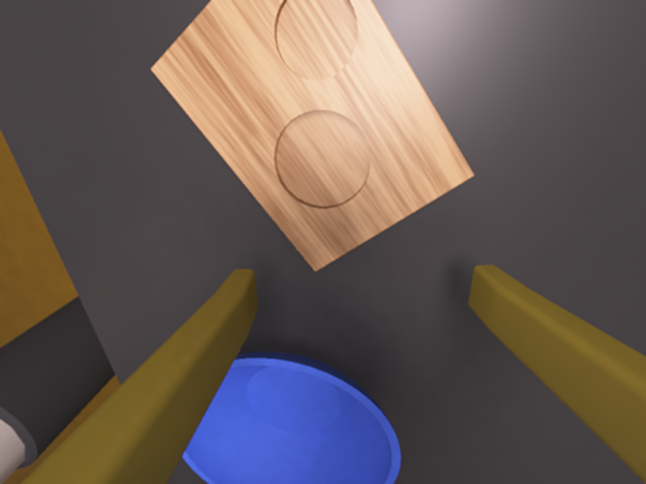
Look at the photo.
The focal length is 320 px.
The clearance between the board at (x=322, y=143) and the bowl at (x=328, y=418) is 4.4cm.
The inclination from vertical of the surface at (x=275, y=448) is 52 degrees.
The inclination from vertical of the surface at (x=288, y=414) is 90 degrees.
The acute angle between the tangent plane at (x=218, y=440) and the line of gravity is 44 degrees.
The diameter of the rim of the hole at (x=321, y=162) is 4.1cm.
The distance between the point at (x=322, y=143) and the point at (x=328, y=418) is 17.6cm.
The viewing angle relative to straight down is 25 degrees.
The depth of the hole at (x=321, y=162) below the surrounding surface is 0.4cm.
